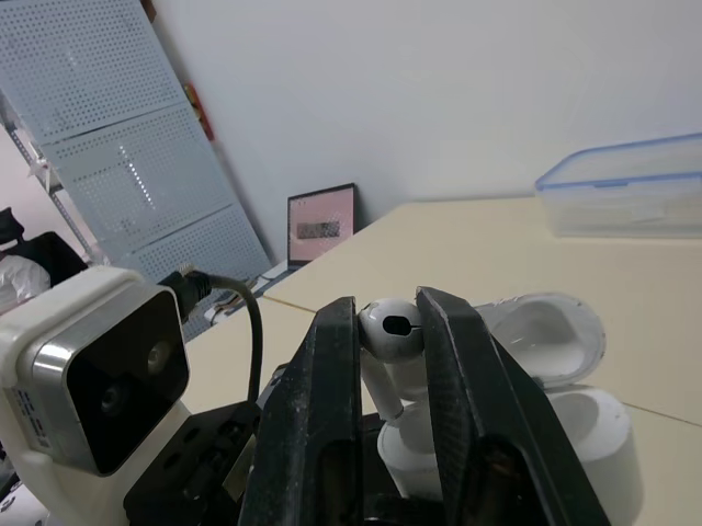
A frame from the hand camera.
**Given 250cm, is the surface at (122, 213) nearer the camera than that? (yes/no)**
Yes

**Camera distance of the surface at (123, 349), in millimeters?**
The depth is 113mm.

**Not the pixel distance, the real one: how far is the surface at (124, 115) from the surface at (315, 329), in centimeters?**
They're about 130.4cm apart.

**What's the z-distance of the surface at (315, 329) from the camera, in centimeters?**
The depth is 8.1cm.

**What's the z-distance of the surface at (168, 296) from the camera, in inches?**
I'd estimate 5.2in.

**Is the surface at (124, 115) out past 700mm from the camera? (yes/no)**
Yes

